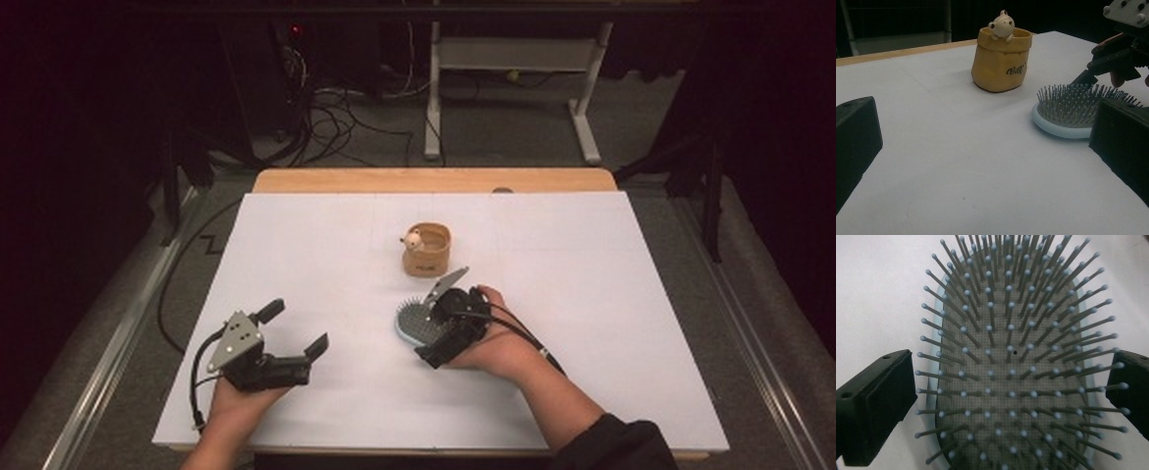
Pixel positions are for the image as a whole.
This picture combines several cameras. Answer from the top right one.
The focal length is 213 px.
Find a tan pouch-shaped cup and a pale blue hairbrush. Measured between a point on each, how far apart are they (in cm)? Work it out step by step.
Tan pouch-shaped cup: at (1002, 59), depth ≈ 28.1 cm
Pale blue hairbrush: at (1066, 111), depth ≈ 23.2 cm
Offset in the image plane ≈ 9.4 cm
Depth offset = 28.1 - 23.2 = 4.9 cm
Total distance = √(offset in the image plane² + depth offset²) = √(9.4² + 4.9²) = 10.6 cm
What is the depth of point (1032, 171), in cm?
19.1
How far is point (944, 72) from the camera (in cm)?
36.1
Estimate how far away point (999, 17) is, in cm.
25.9
